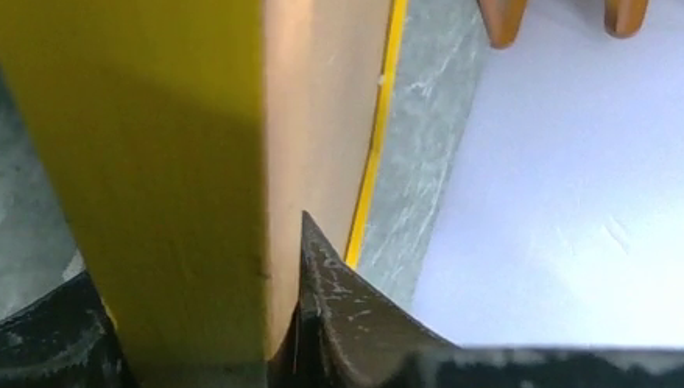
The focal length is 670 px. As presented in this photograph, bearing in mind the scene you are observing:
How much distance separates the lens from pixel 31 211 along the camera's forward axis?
0.27 meters

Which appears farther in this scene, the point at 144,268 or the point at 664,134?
the point at 664,134

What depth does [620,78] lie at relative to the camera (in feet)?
2.81

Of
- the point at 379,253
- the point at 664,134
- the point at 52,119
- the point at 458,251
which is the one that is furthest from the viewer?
the point at 458,251

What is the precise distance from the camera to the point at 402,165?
2.244 ft

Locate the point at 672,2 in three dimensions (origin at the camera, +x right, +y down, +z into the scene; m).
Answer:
(0.397, -0.234, 0.846)

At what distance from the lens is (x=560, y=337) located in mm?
844

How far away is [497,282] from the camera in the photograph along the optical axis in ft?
2.88

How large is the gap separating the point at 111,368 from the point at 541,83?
879mm

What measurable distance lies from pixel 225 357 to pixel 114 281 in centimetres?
1.8

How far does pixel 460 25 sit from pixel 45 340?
70.0cm

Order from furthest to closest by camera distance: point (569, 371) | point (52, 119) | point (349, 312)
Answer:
point (349, 312)
point (52, 119)
point (569, 371)

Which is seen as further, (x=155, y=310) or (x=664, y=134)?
(x=664, y=134)

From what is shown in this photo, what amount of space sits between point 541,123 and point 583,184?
0.300 feet

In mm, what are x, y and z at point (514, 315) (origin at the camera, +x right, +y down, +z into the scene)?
(208, 147, 866)

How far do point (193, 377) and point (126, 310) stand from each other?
0.053 feet

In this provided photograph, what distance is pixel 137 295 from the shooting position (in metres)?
0.08

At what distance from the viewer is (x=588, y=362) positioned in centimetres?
3.6

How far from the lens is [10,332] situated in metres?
0.08

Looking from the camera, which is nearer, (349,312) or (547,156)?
(349,312)

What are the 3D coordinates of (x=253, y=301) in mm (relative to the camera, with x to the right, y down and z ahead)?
(-10, 12, 76)

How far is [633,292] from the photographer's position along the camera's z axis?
0.82m
